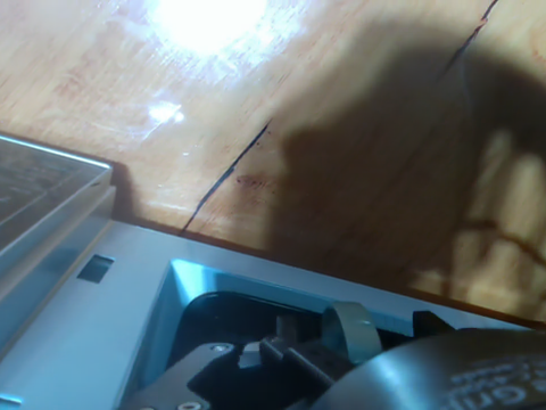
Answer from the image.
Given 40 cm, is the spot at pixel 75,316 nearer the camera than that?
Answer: yes
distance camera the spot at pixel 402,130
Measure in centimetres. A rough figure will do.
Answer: The depth is 31 cm.
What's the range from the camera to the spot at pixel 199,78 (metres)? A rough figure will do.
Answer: Roughly 0.29 m.
